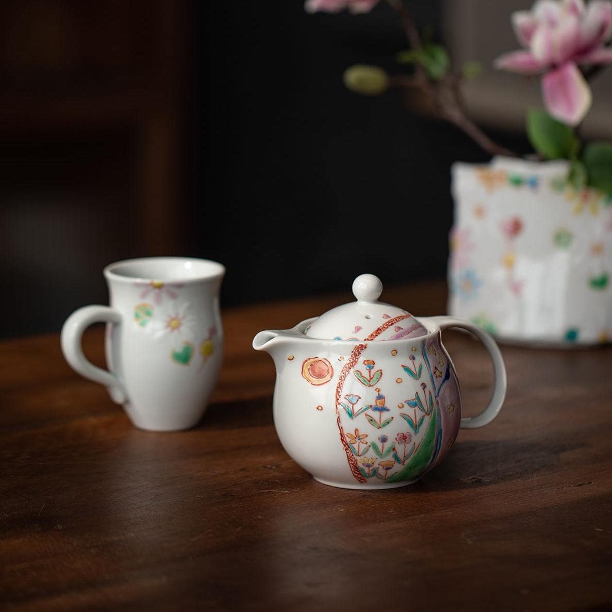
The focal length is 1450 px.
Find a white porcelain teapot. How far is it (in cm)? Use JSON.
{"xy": [370, 392], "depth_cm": 86.2}
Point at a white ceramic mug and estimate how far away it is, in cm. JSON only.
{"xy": [155, 339], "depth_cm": 99.1}
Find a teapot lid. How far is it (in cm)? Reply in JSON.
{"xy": [365, 317], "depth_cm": 88.4}
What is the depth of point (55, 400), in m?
1.087
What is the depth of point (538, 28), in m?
1.126
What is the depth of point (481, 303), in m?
1.269
